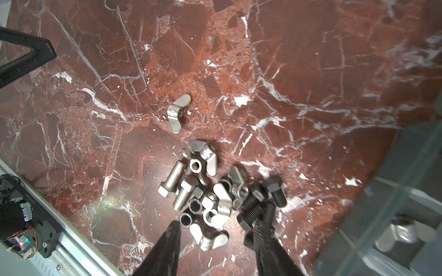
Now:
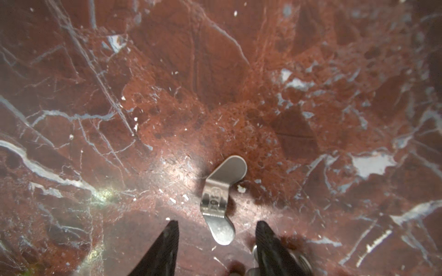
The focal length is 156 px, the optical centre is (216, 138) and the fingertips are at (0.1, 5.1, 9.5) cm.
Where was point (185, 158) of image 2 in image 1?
[166, 97]
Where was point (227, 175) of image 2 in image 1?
[181, 102]
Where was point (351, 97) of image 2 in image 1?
[232, 71]
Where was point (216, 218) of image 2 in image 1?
[173, 120]
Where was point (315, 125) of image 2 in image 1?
[219, 82]
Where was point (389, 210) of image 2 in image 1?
[250, 123]
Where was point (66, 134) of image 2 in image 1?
[116, 85]
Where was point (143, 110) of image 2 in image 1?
[152, 75]
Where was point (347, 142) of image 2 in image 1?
[231, 90]
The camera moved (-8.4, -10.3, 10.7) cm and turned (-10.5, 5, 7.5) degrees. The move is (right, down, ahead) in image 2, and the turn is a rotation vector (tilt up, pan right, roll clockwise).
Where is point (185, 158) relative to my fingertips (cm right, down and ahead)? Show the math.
Same point in image 1: (166, 97)
Lens distortion: small
Corrected for the turn = (166, 97) rotated by (10.5, -5, -7.5) degrees = (139, 71)
Parallax in y = 71 − 158 = -87 px
Pixels from centre = 71 − 138 = -67 px
Depth = (focal length × move down − pixels from centre × move ahead) / parallax = (156 × (-10.3) − (-67) × 10.7) / (-87) = (-1606.8 − (-716.9)) / (-87) = -889.9 / (-87) = 10.2 cm
Right of the camera = (x − centre x) × depth / focal length = (185 − 216) × 10.2 / 156 = -2.0 cm
Down from the camera = (y − centre y) × depth / focal length = (158 − 138) × 10.2 / 156 = 1.3 cm
From the fingertips = (right, down, depth) − fingertips = (-2.0, 1.3, 10.2) − (0.1, 5.1, 9.5) = (-2.1, -3.8, 0.7) cm
Between the fingers? no
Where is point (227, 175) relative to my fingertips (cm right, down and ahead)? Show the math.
Same point in image 1: (181, 102)
Lens distortion: small
Corrected for the turn = (181, 102) rotated by (10.5, -5, -7.5) degrees = (157, 75)
Parallax in y = 75 − 175 = -100 px
Pixels from centre = 75 − 138 = -63 px
Depth = (focal length × move down − pixels from centre × move ahead) / parallax = (156 × (-10.3) − (-63) × 10.7) / (-100) = (-1606.8 − (-674.1)) / (-100) = -932.7 / (-100) = 9.3 cm
Right of the camera = (x − centre x) × depth / focal length = (227 − 216) × 9.3 / 156 = 0.7 cm
Down from the camera = (y − centre y) × depth / focal length = (175 − 138) × 9.3 / 156 = 2.2 cm
From the fingertips = (right, down, depth) − fingertips = (0.7, 2.2, 9.3) − (0.1, 5.1, 9.5) = (0.6, -2.9, -0.2) cm
Between the fingers? no
